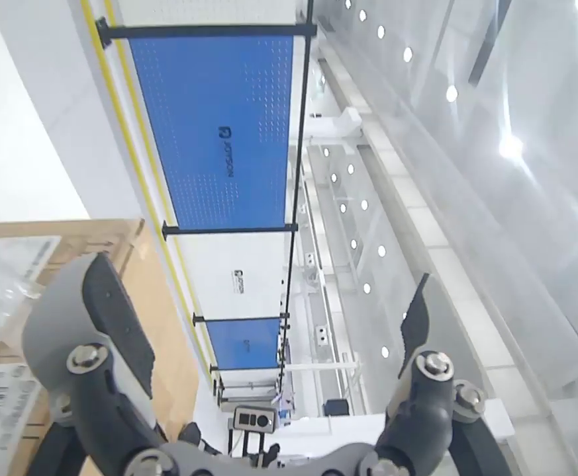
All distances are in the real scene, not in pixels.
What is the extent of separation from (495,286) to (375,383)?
2.992m

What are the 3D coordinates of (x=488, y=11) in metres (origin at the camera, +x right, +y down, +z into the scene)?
(3.250, -3.705, 5.324)

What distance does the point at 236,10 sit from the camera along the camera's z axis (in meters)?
1.741

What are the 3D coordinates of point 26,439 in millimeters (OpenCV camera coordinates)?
(-128, 98, 132)

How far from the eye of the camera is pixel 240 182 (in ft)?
8.141

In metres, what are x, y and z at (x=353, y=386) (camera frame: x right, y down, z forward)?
(1.374, 3.126, 6.494)

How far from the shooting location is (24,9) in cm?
109.6

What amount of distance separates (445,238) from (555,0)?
3828 mm

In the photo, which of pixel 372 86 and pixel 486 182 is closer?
pixel 486 182

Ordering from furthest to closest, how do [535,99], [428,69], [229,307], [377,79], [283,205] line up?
[377,79], [428,69], [535,99], [229,307], [283,205]

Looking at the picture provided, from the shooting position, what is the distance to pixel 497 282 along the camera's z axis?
5452 millimetres

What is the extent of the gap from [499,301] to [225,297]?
4.719 m

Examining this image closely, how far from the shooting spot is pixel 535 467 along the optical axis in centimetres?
409.0

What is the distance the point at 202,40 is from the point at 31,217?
1837mm

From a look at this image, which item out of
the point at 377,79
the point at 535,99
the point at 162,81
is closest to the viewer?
the point at 162,81

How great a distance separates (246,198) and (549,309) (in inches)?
187.77

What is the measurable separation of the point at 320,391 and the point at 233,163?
18.449 ft

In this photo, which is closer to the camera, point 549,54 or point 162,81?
point 162,81

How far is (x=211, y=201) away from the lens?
2580 millimetres

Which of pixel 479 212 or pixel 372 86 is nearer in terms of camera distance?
pixel 479 212

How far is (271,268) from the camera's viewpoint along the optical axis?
10.636 ft

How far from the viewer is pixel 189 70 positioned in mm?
1906

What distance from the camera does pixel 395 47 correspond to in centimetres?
813.6
